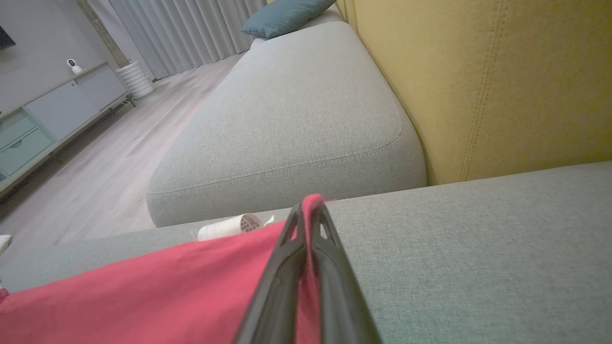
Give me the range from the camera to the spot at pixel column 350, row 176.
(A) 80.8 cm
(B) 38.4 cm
B
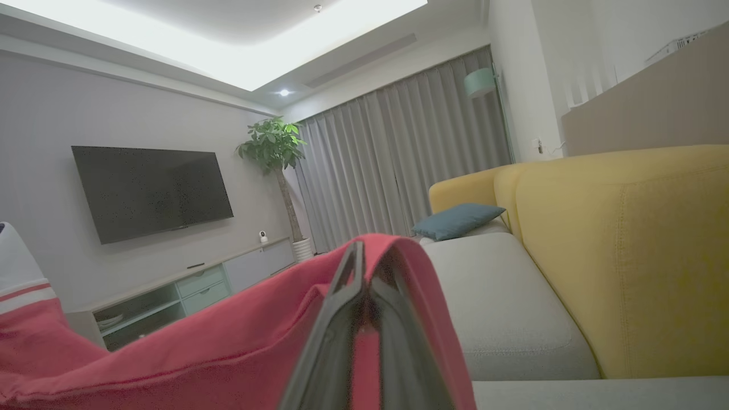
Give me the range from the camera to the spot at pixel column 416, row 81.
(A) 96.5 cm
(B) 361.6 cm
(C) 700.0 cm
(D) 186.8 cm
B
